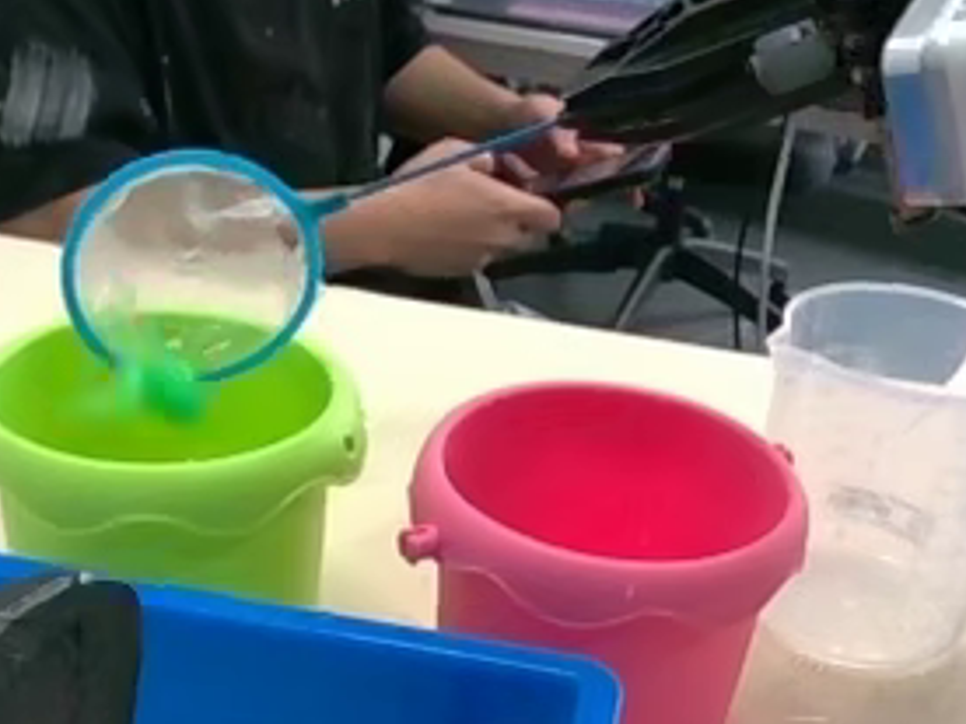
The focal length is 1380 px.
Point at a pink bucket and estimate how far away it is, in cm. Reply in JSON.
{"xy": [607, 522], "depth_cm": 43.9}
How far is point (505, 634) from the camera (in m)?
0.368
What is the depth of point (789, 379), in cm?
42.9
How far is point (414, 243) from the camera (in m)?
0.917
